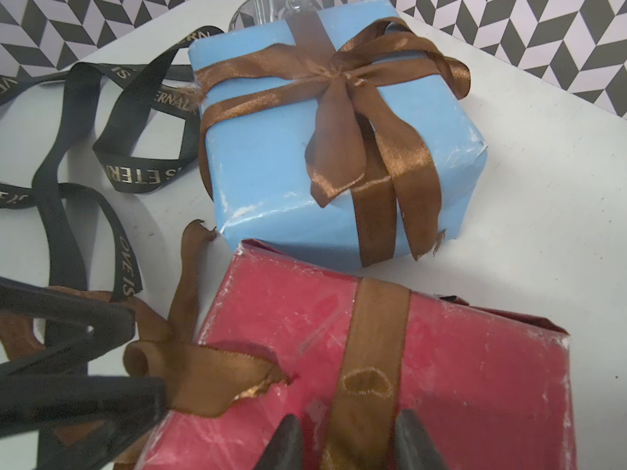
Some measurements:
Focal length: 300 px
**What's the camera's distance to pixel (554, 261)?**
Around 20.8 cm

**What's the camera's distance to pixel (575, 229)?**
Around 22.1 cm

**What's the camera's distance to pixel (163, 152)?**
Around 27.3 cm

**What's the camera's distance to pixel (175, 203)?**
Around 24.4 cm

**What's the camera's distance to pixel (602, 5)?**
Around 24.4 cm

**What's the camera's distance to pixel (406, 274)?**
Around 20.6 cm

